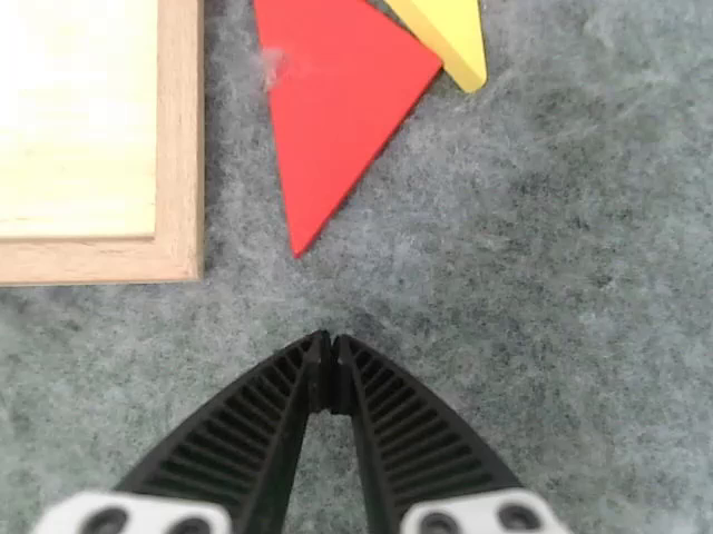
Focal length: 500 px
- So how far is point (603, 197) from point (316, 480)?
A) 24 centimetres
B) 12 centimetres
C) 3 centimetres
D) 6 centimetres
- B
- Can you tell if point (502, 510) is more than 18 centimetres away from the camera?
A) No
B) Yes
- A
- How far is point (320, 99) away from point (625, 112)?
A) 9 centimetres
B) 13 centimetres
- A
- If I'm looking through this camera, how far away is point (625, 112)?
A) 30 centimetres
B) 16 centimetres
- B
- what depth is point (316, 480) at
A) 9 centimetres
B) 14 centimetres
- B
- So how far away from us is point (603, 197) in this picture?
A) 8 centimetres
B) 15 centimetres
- B
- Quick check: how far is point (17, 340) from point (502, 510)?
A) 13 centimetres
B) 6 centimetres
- A
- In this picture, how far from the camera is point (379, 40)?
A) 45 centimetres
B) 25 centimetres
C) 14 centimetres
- C
